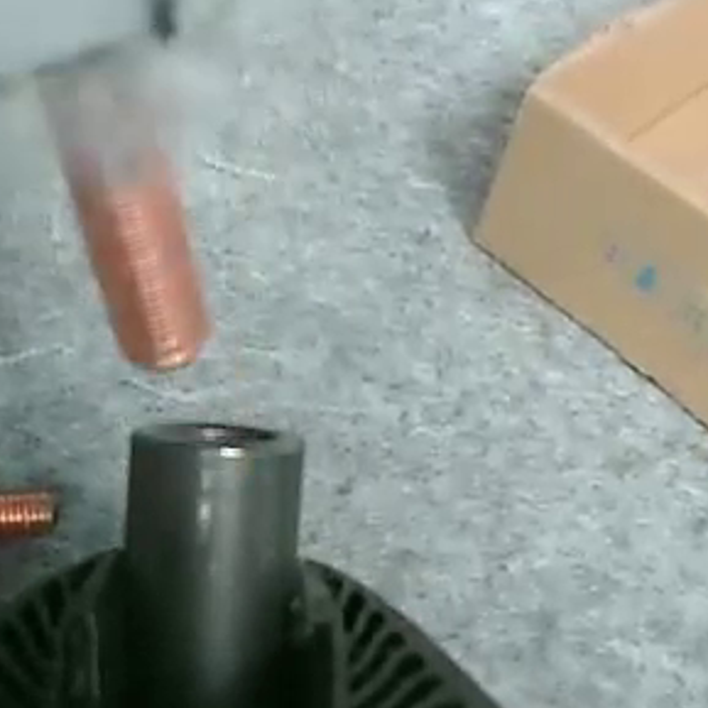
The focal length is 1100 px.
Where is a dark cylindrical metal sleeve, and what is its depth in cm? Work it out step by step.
Pixel: (211, 562)
Opposite edges: (118, 603), (292, 607)
Apparent size = sqrt((292 - 118)^2 + (607 - 603)^2) = 174 px
Real size ≈ 1.9 cm
Depth = focal length * real size / apparent size = 1100 * 1.9 / 174 = 12.0 cm
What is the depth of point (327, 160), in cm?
30.2
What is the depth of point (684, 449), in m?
0.25
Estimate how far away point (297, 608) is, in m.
0.12
